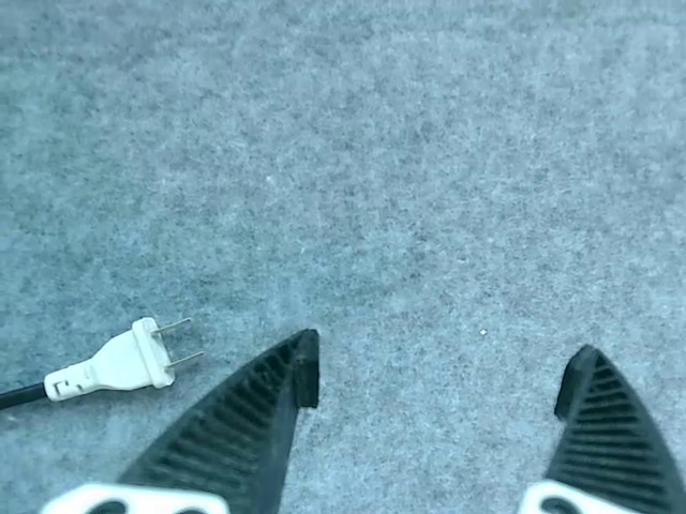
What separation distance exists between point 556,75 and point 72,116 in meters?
0.182

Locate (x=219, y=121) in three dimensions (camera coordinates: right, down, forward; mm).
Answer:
(-50, -50, 177)

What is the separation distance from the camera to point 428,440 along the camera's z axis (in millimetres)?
177

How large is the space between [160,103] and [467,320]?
0.453 feet

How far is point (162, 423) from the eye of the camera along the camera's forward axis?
0.170 m

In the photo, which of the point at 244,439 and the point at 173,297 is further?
the point at 173,297

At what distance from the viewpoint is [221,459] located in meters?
0.085

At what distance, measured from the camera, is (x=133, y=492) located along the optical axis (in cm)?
7.6

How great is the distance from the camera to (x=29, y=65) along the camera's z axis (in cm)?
17.2

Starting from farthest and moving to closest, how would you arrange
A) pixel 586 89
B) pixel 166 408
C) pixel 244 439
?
pixel 586 89
pixel 166 408
pixel 244 439

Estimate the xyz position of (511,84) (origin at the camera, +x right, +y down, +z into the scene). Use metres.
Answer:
(0.061, -0.068, 0.189)

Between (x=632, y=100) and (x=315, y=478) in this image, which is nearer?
(x=315, y=478)

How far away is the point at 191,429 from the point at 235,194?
0.104m

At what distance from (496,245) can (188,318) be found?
11.7 cm

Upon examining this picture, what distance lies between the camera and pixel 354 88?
18.3 cm

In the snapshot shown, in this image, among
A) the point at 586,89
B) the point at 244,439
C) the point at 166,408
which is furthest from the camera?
the point at 586,89

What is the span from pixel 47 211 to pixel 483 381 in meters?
0.168

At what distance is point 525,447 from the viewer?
181 millimetres

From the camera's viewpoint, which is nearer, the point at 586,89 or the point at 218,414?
the point at 218,414

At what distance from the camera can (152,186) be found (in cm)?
17.4

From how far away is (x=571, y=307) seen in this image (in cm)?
18.6

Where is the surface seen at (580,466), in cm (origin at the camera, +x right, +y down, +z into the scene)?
(3.9, 3.6, 8.4)
